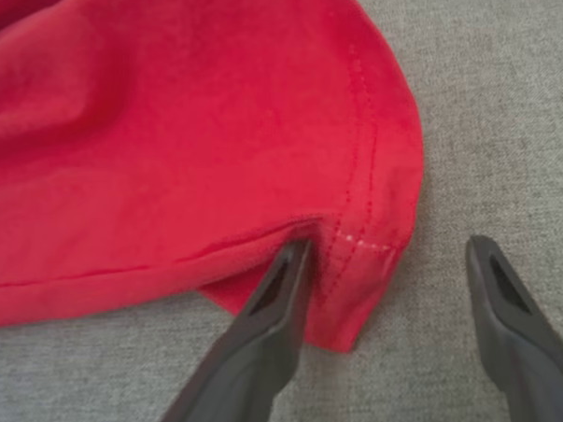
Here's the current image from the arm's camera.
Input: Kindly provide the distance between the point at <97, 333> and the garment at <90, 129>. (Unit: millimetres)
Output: 63 millimetres
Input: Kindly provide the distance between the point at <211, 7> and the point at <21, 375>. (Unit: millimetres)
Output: 111 millimetres
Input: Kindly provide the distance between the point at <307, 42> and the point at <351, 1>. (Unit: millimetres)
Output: 18 millimetres
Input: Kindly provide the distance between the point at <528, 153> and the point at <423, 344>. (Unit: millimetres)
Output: 62 millimetres
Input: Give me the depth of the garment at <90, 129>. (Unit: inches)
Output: 6.3 inches
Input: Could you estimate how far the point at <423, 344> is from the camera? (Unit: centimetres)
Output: 10.3 centimetres
